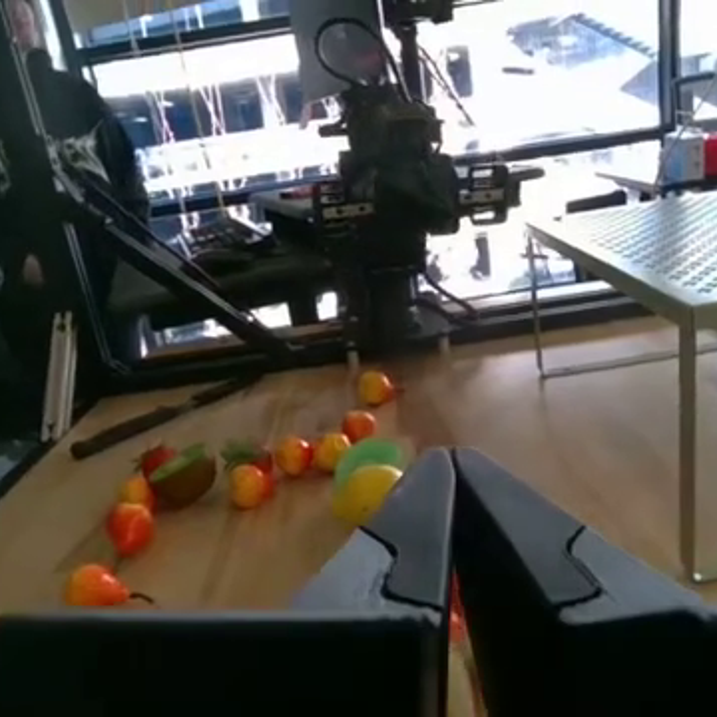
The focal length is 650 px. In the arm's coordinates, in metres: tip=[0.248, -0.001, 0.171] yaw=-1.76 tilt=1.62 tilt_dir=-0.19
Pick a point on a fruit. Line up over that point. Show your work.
Fruit: at (369, 463)
Spot straight below the gripper: below the picture
Offset right in the picture ≈ -0.057 m
Offset up in the picture ≈ 0.321 m
Picture right, in the arm's axes = (cos(yaw), sin(yaw)) = (cos(-1.76), sin(-1.76)) = (-0.188, -0.982)
Picture up, in the arm's axes = (-sin(yaw), cos(yaw)) = (0.982, -0.188)
Move = offset right × picture right + offset up × picture up = -0.057 × (-0.188, -0.982) + 0.321 × (0.982, -0.188) = (0.326, -0.004) m
Goal = tip + move = (0.248, -0.001) + (0.326, -0.004) = (0.574, -0.005) m
Distance to move = √(0.326² + (-0.004)²) = 0.326 m
Lined up before moving (within 0.02 m)? 0.326 ≥ 0.02, so no
